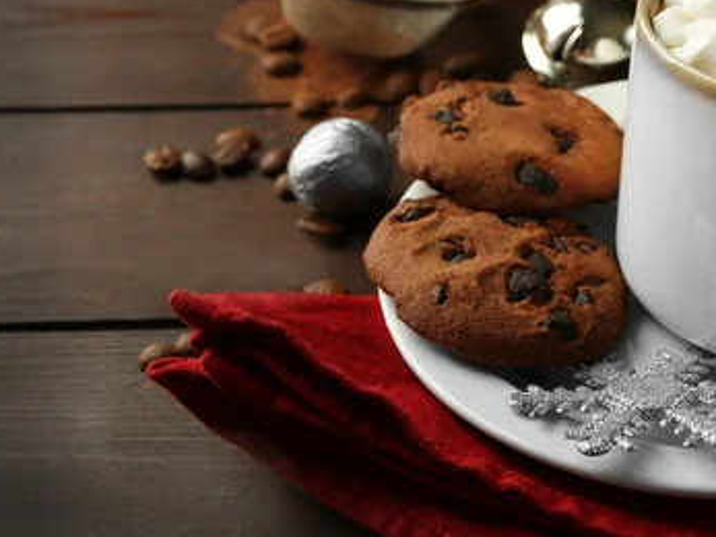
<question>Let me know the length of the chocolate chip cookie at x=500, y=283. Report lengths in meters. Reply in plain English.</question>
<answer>Judging from the image, the chocolate chip cookie at x=500, y=283 is about 0.063 m long.</answer>
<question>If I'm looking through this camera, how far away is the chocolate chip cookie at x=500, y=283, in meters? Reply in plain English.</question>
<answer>The picture puts the chocolate chip cookie at x=500, y=283 at a depth of 0.582 m.</answer>
